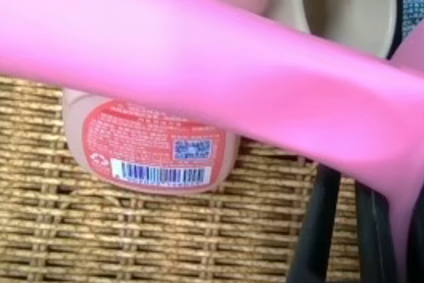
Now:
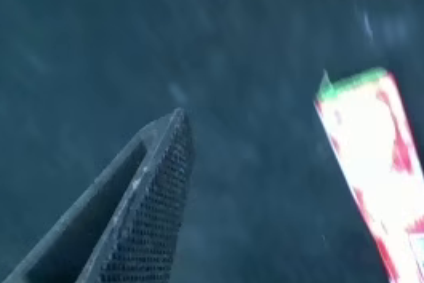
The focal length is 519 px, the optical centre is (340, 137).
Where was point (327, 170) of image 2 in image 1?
out of view
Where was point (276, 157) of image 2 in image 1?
out of view
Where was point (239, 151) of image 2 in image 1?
out of view
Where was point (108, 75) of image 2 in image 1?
out of view
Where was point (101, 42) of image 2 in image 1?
out of view
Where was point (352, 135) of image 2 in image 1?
out of view
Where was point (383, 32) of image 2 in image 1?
out of view
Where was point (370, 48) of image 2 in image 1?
out of view
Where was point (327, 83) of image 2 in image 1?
out of view
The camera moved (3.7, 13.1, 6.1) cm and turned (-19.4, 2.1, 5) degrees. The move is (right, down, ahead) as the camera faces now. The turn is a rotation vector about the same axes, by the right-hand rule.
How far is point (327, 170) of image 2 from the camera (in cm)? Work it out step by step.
In image 1: out of view, so can't triangulate
Depth ≈ 20.7 cm
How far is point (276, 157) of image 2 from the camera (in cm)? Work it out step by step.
In image 1: out of view, so can't triangulate
Depth ≈ 20.0 cm
